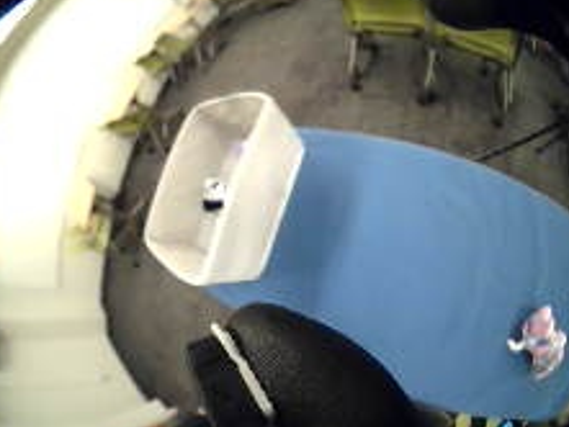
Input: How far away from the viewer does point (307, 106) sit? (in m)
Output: 1.36 m.
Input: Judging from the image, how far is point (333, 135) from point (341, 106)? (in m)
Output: 1.04 m.
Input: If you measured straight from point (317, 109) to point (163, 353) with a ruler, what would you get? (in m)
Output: 2.52 m.
